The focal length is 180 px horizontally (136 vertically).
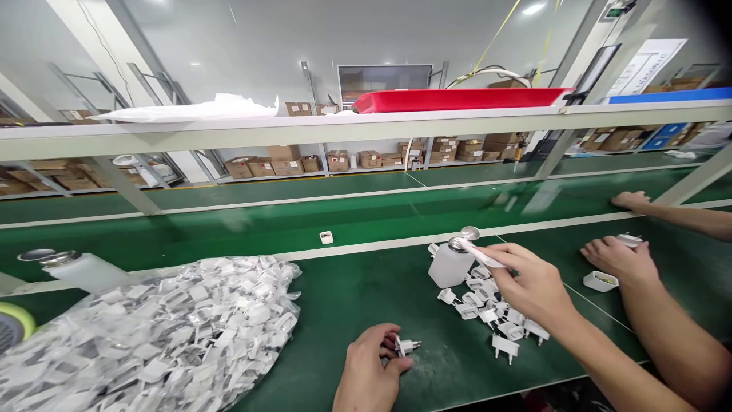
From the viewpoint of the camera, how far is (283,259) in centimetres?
47.4

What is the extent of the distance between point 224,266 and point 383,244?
385mm

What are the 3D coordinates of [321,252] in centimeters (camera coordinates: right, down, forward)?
(-11.0, 17.0, 47.9)

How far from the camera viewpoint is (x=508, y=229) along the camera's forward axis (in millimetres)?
538

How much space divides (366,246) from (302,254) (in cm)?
17.3

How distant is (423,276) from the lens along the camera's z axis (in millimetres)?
442

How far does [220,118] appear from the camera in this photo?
300 mm

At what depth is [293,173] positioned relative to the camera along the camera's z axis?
123.15 inches

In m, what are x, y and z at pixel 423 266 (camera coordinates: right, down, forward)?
(0.160, 0.215, 0.469)

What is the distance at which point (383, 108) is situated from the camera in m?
0.349

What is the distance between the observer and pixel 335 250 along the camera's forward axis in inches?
18.95

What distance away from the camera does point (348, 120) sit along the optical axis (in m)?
0.346

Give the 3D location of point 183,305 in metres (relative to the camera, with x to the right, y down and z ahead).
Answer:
(-0.352, 0.262, 0.351)

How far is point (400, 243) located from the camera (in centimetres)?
50.6
